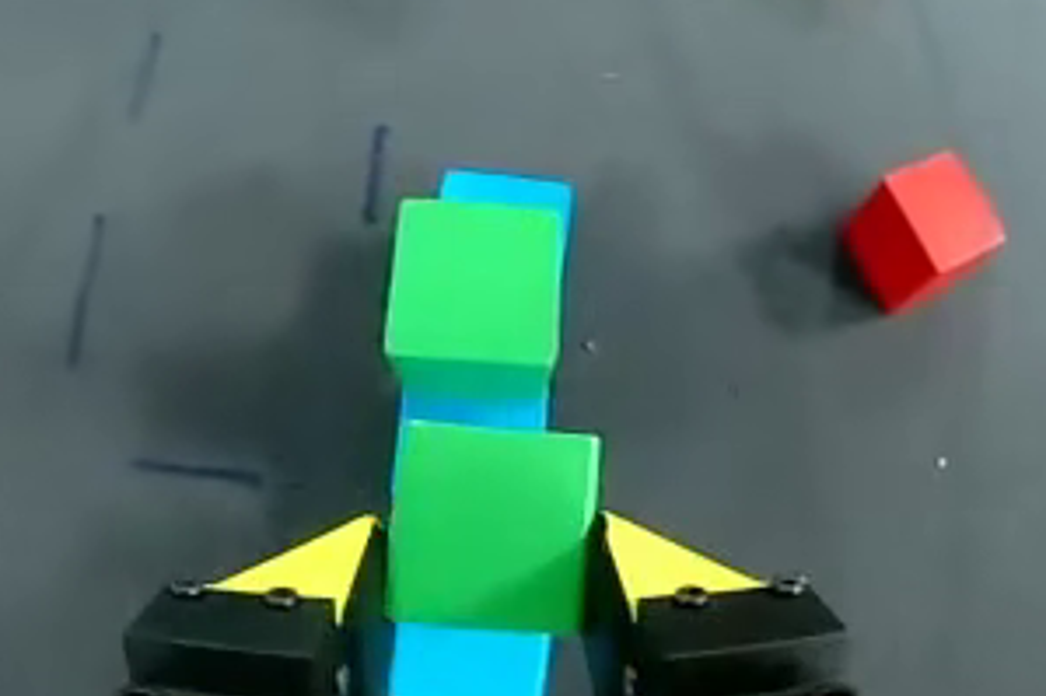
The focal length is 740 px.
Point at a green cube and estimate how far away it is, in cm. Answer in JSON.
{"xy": [495, 508], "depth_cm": 9.9}
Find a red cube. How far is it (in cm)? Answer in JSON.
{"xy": [921, 229], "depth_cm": 16.5}
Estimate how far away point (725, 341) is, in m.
0.185
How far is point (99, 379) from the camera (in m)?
0.181
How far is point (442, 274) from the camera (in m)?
0.130
